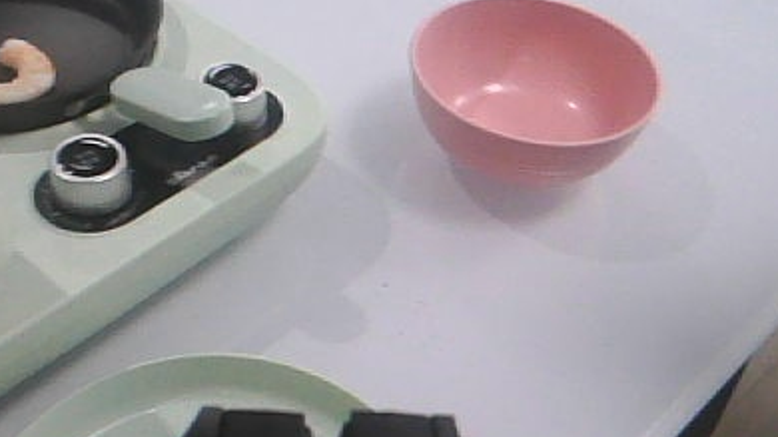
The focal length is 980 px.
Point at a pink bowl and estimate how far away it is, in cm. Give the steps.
Position in the image: (537, 92)
Edge pixels: (412, 60), (646, 119)
Size in pixels = √((646 − 412)² + (119 − 60)²) = 241 px
Actual size ≈ 13.0 cm
Depth = focal length × actual size ÷ size in pixels = 980 × 13.0 ÷ 241 = 52.9 cm
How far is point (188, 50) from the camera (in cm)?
51.2
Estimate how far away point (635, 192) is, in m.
0.552
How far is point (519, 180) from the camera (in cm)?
49.8
